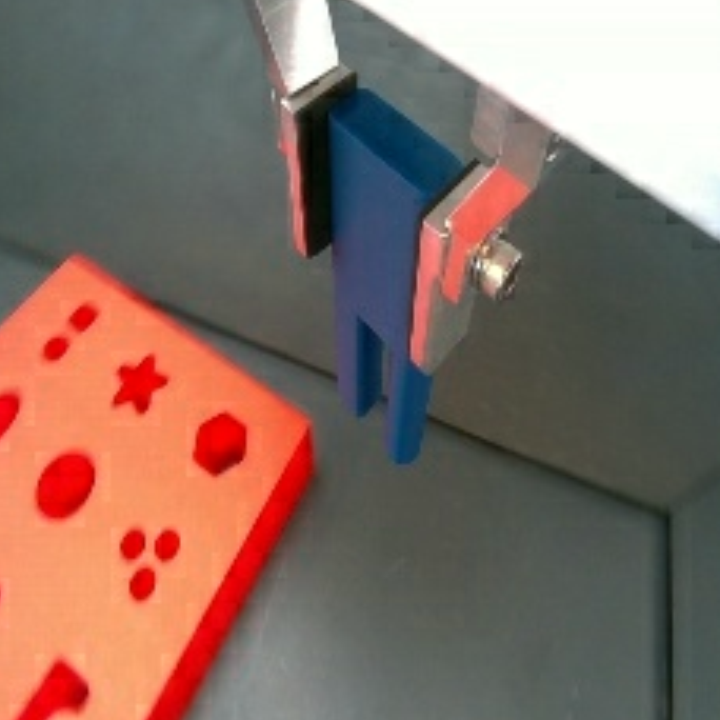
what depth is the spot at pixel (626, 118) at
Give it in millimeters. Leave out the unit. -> 70
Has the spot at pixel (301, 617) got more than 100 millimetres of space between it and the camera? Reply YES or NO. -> YES.
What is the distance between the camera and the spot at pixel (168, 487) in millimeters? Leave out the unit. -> 301
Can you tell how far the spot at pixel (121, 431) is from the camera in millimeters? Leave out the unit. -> 317
